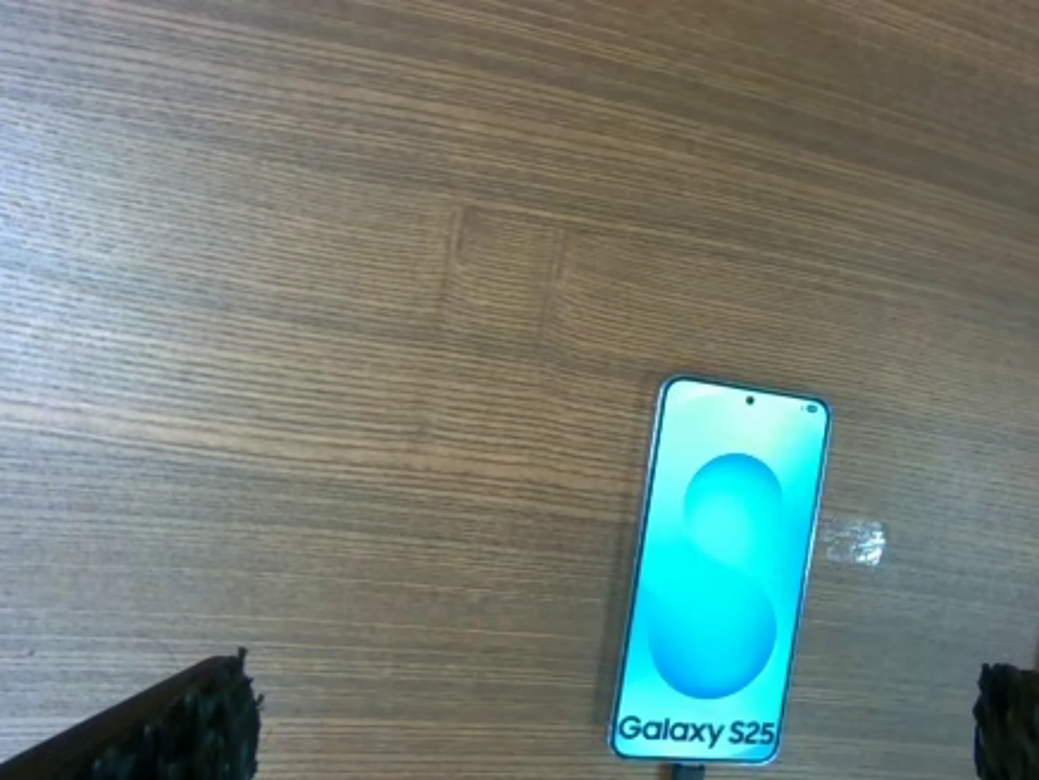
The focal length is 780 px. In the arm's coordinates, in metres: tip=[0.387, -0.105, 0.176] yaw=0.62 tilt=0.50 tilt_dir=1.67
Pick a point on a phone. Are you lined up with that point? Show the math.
Phone: pixel (742, 437)
Going straight down, the gripper lands at: (490, 508)
Gap right in the picture ≈ 0.093 m
Gap up in the picture ≈ 0.026 m
Picture right, in the arm's axes = (cos(yaw), sin(yaw)) = (cos(0.62), sin(0.62)) = (0.814, 0.581)
Picture up, in the arm's axes = (-sin(yaw), cos(yaw)) = (-0.581, 0.814)
Move = gap right · picture right + gap up · picture up = 0.093 · (0.814, 0.581) + 0.026 · (-0.581, 0.814) = (0.061, 0.075) m
Target = tip + move = (0.387, -0.105) + (0.061, 0.075) = (0.448, -0.030) m
Length of the move = √(0.061² + 0.075²) = 0.097 m
Lined up (within 0.02 m)? 0.097 ≥ 0.02, so no
